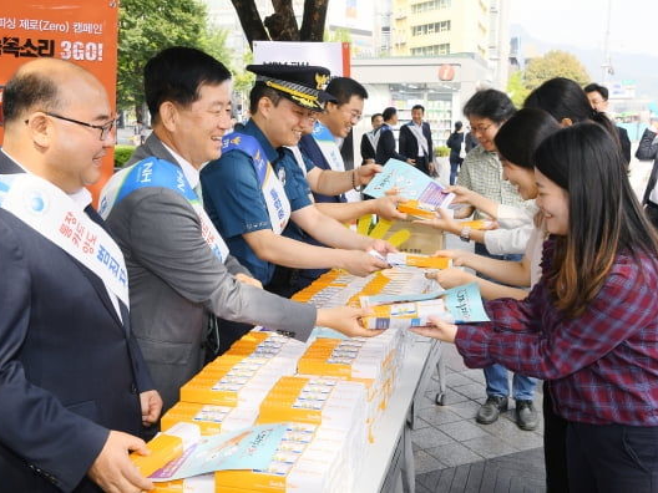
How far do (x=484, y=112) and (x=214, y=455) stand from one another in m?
2.52

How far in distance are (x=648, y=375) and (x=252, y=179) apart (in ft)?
4.79

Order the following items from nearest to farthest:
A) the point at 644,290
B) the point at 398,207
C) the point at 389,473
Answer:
1. the point at 644,290
2. the point at 389,473
3. the point at 398,207

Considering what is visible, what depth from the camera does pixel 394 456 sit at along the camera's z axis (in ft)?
6.37

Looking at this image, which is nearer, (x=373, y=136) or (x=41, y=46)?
(x=41, y=46)

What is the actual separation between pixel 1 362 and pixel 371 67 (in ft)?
109

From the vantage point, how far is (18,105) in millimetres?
1473

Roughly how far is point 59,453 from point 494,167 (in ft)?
10.7

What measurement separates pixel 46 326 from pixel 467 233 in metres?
2.32

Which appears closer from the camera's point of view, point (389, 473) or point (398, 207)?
point (389, 473)

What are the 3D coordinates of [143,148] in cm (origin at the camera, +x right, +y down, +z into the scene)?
(-57, -30, 214)

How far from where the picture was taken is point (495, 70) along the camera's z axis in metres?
72.4

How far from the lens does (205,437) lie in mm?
1530

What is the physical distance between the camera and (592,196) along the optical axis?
5.37ft

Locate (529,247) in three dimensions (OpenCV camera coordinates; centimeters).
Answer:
(74, 0, 259)

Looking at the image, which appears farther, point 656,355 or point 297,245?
point 297,245

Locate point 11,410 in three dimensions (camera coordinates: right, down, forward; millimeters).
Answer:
(-600, 310, 1318)

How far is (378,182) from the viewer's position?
3.34m

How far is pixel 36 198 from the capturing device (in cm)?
144

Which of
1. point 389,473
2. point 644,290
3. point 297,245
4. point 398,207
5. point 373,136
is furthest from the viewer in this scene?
point 373,136

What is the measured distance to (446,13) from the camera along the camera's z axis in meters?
64.8

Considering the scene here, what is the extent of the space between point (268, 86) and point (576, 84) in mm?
1345

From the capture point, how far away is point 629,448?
1.70m
